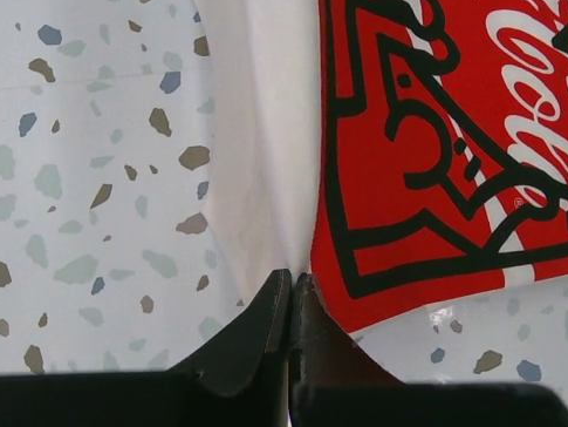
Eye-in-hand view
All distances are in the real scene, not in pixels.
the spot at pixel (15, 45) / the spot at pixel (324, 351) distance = 11.9 inches
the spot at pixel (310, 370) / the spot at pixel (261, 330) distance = 0.9 inches
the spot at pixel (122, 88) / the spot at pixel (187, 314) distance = 5.7 inches
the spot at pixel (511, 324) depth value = 10.5 inches
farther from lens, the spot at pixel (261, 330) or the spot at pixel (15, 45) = the spot at pixel (15, 45)
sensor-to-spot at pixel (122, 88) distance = 11.3 inches
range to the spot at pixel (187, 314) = 11.0 inches
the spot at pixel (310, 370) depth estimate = 3.0 inches
